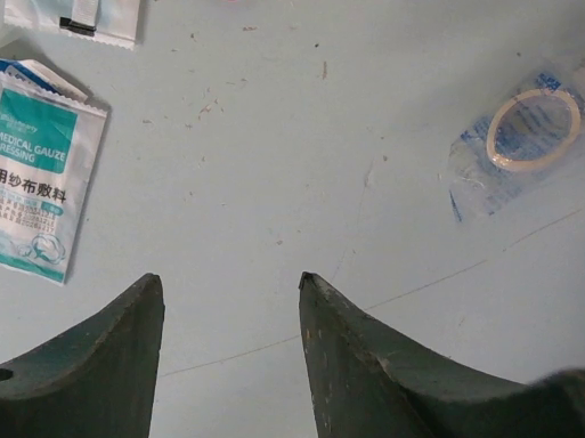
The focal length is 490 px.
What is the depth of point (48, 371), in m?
0.076
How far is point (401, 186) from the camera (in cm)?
23.1
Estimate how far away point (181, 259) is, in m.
0.255
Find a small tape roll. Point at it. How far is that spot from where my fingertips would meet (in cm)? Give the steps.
Where the fingertips would meet: pixel (230, 281), depth ≈ 14.9 cm
Small tape roll: pixel (511, 165), depth ≈ 20.5 cm
Forward = object depth − fingertip depth = 20.5 − 14.9 = 5.6 cm
Right of the fingertips ≈ 11.8 cm
Down from the fingertips ≈ -4.2 cm
Total distance = √(forward² + right² + down²) = √(5.6² + 11.8² + (-4.2)²) = 13.7 cm
